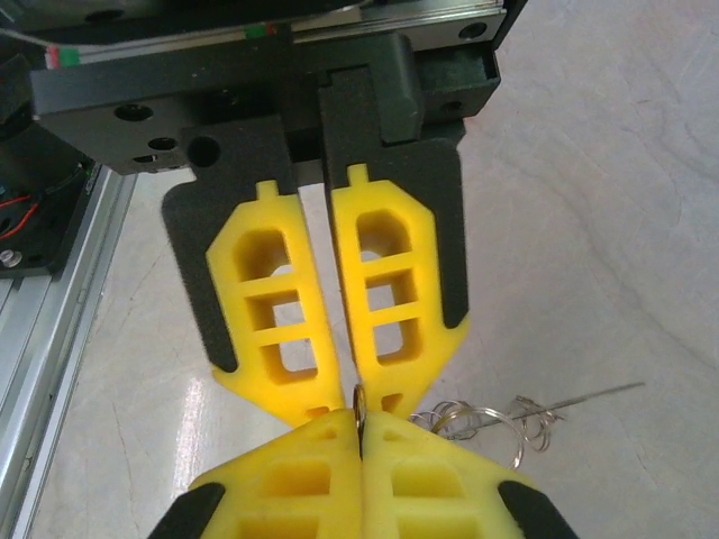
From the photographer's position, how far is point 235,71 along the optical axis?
81mm

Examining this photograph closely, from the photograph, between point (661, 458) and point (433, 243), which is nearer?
point (433, 243)

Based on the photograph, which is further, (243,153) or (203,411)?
(203,411)

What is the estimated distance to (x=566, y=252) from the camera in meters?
0.307

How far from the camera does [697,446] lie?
0.236m

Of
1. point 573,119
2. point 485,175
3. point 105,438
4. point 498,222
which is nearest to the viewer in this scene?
point 105,438

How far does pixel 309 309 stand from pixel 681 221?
333 mm

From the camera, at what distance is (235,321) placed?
0.089 metres

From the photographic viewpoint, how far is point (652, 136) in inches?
14.18

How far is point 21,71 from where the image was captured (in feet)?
0.953

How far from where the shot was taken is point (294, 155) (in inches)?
4.48

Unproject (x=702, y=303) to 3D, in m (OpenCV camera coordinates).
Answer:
(0.222, 0.021, 0.279)

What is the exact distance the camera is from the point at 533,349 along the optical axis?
0.889 ft

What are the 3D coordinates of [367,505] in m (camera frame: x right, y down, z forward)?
(0.002, 0.031, 0.058)

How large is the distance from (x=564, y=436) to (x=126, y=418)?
25.6 cm

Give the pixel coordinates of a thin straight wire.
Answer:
[602, 393]

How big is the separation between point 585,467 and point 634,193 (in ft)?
0.685

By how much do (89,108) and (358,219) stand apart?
0.053 meters
